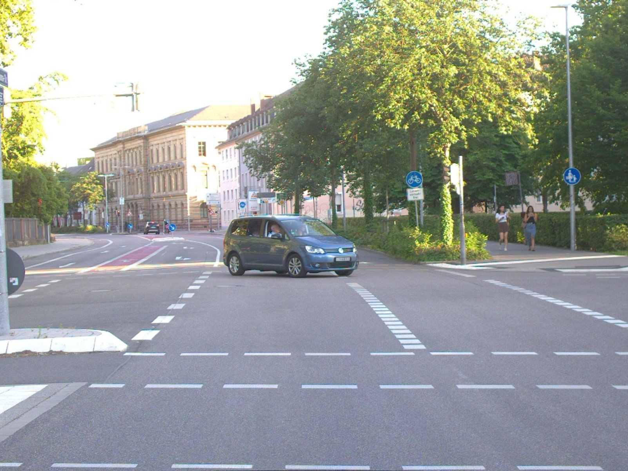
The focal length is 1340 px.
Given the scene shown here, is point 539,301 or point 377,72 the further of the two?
point 377,72

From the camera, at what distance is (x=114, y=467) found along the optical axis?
817cm

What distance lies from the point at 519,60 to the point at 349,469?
141ft

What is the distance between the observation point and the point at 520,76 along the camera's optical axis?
43191mm

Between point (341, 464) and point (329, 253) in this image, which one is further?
point (329, 253)

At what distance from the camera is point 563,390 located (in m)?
12.0

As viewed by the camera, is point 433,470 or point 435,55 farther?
point 435,55

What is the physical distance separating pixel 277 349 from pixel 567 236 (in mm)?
38041

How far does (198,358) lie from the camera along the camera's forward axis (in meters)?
14.7

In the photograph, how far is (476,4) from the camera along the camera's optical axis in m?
43.1

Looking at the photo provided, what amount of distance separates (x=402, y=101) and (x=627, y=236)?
932cm

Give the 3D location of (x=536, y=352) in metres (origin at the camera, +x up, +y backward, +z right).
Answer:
(-1.33, -15.50, 2.56)

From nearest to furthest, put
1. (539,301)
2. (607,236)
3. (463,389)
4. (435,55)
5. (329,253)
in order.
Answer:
(463,389)
(539,301)
(329,253)
(435,55)
(607,236)

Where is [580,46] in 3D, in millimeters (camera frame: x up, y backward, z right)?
(6611, -47370, 9391)

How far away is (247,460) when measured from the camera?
27.6 ft

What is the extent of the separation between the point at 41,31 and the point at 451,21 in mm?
12296

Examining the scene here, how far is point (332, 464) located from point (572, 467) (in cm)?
149

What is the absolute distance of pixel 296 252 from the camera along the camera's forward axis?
113ft

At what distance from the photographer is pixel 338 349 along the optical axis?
1580 centimetres

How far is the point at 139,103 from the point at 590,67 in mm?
16764

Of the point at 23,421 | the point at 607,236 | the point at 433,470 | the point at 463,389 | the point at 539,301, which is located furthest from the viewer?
the point at 607,236

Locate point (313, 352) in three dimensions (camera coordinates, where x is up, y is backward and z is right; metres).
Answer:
(-1.34, -15.50, -0.01)

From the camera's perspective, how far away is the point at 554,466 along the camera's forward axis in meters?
8.33
